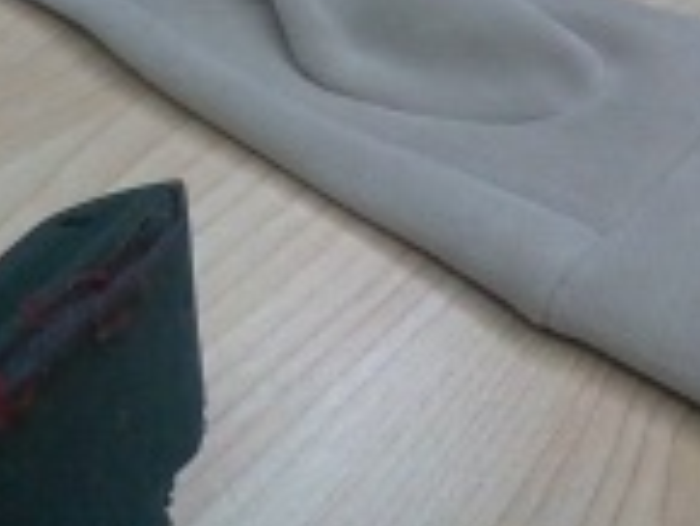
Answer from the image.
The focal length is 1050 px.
Query: I want to know how far the spot at (x=364, y=422) is from the camera. Use a full sentence.
Result: Measured from the camera, the spot at (x=364, y=422) is 15.1 cm away.
Query: Say the depth of the spot at (x=625, y=94). Use a full sentence.
Result: The estimated depth of the spot at (x=625, y=94) from the camera is 18.8 cm.
Query: Tell me the distance from the viewpoint to the spot at (x=359, y=359). Use a full sentence.
Result: The camera sees the spot at (x=359, y=359) at a depth of 15.9 cm.
Query: So how far away from us is the spot at (x=359, y=272) in this picture? Use a full sentence.
Result: From where the picture was taken, the spot at (x=359, y=272) is about 17.3 cm away.
Query: The spot at (x=354, y=460) is how far from the camera? Use a full sentence.
Result: Along the camera's viewing axis, the spot at (x=354, y=460) is 14.7 cm out.
Query: Find the depth of the spot at (x=21, y=282). Tell me briefly.
Result: The spot at (x=21, y=282) sits 8.3 cm from the camera.
Query: What depth does the camera see the spot at (x=60, y=373) at? Tell me briefly.
Result: The depth at the spot at (x=60, y=373) is 7.7 cm.
